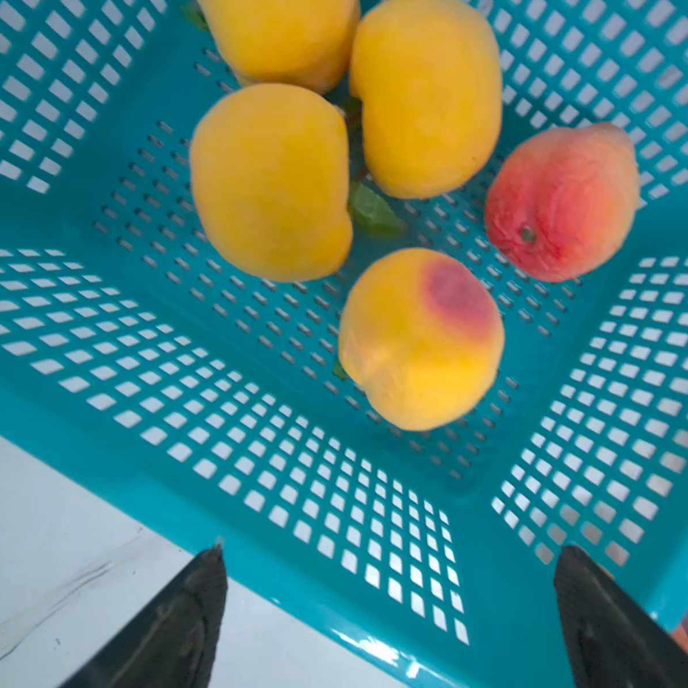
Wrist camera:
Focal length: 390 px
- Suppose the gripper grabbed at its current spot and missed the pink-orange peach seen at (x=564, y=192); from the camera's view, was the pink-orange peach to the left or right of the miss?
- right
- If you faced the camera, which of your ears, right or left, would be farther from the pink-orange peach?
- right
